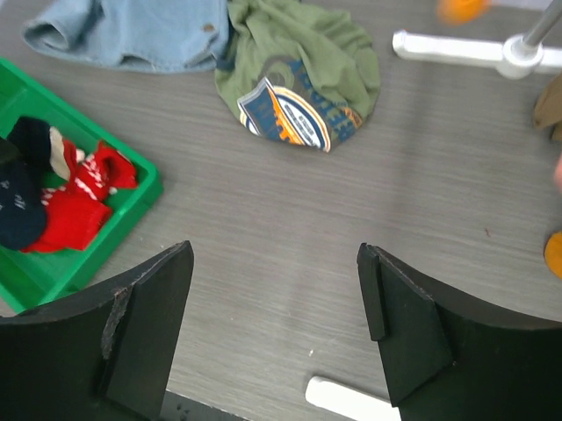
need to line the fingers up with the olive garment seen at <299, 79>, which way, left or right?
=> Right.
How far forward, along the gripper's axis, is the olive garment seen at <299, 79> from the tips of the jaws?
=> 367 mm.
